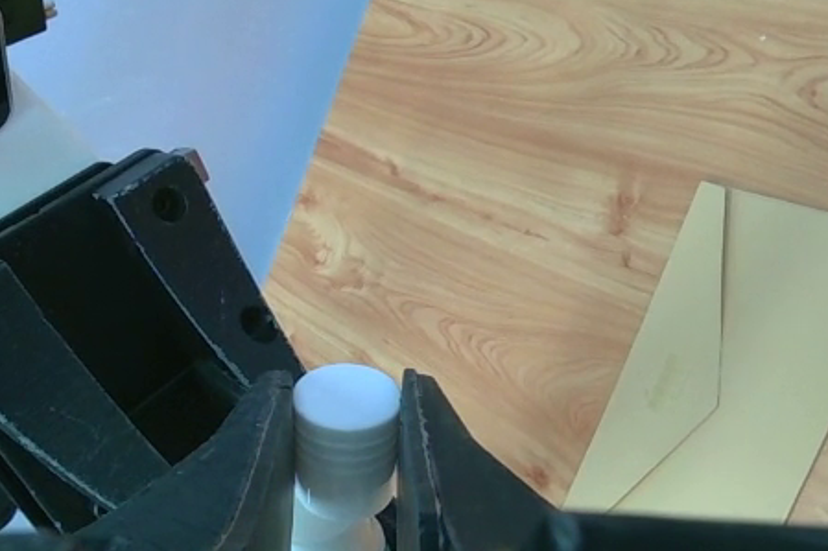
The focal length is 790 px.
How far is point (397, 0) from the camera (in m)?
0.67
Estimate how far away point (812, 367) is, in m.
0.38
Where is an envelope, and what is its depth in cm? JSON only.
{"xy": [782, 275], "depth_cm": 40.1}
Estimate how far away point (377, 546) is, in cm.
15.3
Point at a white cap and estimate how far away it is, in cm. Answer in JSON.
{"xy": [347, 395], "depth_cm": 13.9}
